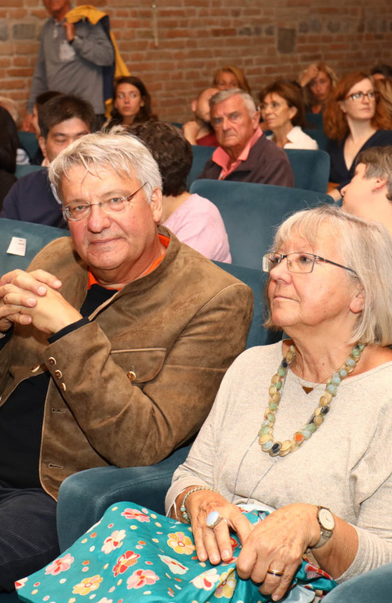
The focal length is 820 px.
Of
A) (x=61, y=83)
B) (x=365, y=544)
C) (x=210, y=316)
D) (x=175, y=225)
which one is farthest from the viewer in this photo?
(x=61, y=83)

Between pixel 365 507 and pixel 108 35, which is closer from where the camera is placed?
pixel 365 507

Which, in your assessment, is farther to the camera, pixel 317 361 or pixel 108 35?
pixel 108 35

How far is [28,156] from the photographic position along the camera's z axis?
512 cm

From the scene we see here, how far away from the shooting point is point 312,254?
1.58 metres

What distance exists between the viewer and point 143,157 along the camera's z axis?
6.29ft

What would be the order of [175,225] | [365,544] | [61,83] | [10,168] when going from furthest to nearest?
[61,83] → [10,168] → [175,225] → [365,544]

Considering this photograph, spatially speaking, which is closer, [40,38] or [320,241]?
[320,241]

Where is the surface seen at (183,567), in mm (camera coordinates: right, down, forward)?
(-22, 448, 1370)

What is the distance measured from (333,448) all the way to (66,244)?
3.25ft

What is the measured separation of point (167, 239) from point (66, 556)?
2.77 ft

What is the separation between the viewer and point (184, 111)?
25.5 ft

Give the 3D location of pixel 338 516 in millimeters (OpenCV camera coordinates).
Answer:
(249, 377, 1429)

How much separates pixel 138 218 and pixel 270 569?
0.87 metres

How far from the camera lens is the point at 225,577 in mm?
1320

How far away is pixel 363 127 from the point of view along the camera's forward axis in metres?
4.73

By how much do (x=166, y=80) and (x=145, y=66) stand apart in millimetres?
287

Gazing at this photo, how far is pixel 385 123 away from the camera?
4.78 meters

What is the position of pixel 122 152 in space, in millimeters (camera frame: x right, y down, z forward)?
(-169, -342, 1885)

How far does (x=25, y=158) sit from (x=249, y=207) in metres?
2.35

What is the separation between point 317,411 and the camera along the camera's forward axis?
5.04ft

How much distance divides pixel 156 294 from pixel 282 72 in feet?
24.0

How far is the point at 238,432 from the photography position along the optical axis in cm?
163
